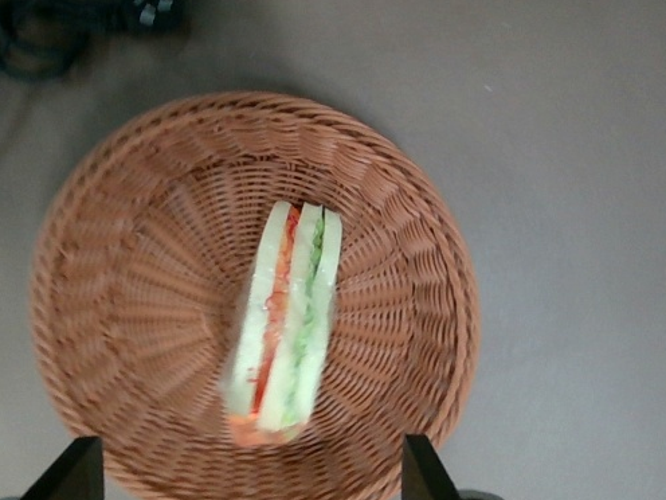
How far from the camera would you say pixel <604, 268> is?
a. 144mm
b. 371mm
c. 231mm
b
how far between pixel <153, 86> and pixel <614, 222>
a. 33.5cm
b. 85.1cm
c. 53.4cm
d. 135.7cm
a
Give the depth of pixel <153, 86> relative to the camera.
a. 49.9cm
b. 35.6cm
b
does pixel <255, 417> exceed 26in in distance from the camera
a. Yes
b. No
b
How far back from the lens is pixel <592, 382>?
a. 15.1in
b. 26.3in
a
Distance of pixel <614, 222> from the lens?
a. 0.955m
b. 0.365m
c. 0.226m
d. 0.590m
b
